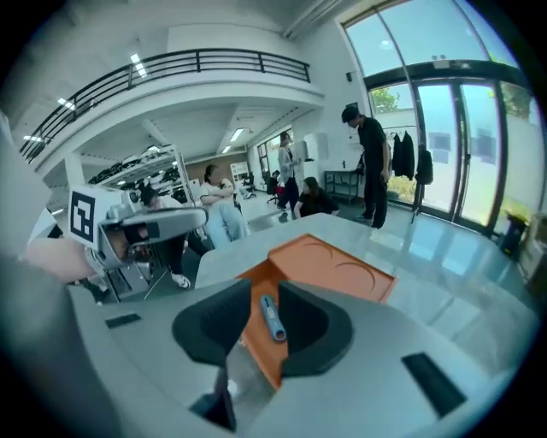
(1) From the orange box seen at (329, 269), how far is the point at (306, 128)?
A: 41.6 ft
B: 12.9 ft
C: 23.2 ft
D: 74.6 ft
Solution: B
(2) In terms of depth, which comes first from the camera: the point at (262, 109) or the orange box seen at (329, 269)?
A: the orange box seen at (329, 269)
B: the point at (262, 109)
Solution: A
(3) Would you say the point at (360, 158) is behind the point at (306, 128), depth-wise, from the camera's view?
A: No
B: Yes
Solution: A
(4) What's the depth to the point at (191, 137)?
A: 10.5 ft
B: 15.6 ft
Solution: A
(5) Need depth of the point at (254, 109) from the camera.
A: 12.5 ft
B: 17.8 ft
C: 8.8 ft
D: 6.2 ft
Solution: C
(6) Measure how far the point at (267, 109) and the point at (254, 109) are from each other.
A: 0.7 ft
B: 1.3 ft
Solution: B
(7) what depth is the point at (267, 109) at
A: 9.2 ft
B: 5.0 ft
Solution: A
